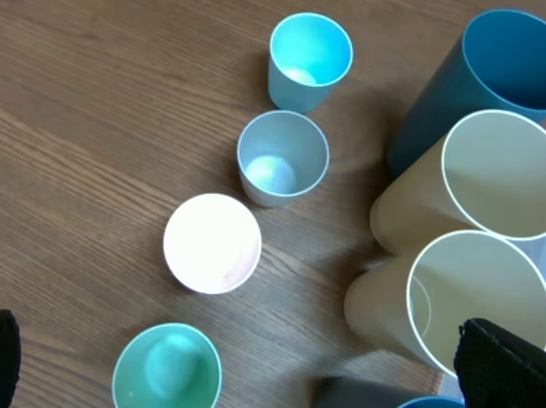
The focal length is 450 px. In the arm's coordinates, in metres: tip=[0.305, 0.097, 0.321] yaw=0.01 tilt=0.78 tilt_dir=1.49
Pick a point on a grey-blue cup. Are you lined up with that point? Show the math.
Grey-blue cup: pixel (282, 142)
Spot straight below the gripper: (206, 325)
Error right in the picture ≈ 0.065 m
Error up in the picture ≈ 0.166 m
Picture right, in the arm's axes = (cos(yaw), sin(yaw)) = (cos(0.01), sin(0.01)) = (1.000, 0.010)
Picture up, in the arm's axes = (-sin(yaw), cos(yaw)) = (-0.010, 1.000)
Move = error right · picture right + error up · picture up = 0.065 · (1.000, 0.010) + 0.166 · (-0.010, 1.000) = (0.063, 0.167) m
New position = tip + move = (0.305, 0.097) + (0.063, 0.167) = (0.368, 0.264) m
Length of the move = √(0.063² + 0.167²) = 0.178 m
Lined up (within 0.02 m)? 0.178 ≥ 0.02, so no
